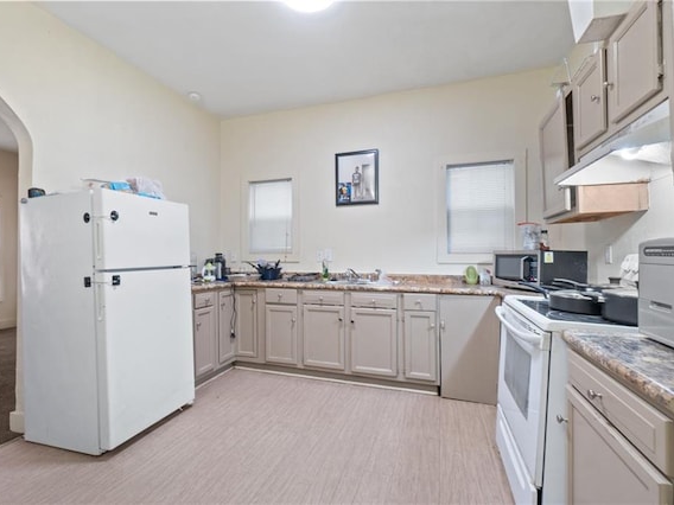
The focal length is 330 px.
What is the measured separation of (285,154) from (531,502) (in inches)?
142

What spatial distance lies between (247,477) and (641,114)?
2519 mm

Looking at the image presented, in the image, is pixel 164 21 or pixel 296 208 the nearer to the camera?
pixel 164 21

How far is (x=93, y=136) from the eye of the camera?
99.1 inches

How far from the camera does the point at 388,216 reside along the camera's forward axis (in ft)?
11.6

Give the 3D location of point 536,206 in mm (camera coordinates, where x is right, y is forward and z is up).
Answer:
(1861, 3130, 426)

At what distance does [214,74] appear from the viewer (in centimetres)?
306

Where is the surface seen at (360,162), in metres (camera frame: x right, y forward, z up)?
(0.25, 3.60, 0.98)

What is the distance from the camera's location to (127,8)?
7.23 ft

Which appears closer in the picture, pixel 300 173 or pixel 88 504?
pixel 88 504

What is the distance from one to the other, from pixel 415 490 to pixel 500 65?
3390 millimetres

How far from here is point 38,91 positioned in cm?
216

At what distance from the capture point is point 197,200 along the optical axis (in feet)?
12.1

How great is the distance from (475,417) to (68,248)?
9.65 ft

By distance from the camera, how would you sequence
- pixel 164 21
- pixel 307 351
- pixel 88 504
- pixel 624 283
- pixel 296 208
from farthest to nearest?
pixel 296 208
pixel 307 351
pixel 164 21
pixel 624 283
pixel 88 504

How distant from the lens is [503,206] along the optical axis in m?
3.25

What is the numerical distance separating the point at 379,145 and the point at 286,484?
10.1ft

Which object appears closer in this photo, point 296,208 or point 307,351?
point 307,351

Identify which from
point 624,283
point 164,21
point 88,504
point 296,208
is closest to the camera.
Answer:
point 88,504

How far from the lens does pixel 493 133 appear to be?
3253mm

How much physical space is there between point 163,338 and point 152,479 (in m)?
0.84

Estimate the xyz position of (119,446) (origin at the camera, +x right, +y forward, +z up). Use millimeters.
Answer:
(-1357, 1985, -1207)

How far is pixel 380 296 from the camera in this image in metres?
2.91
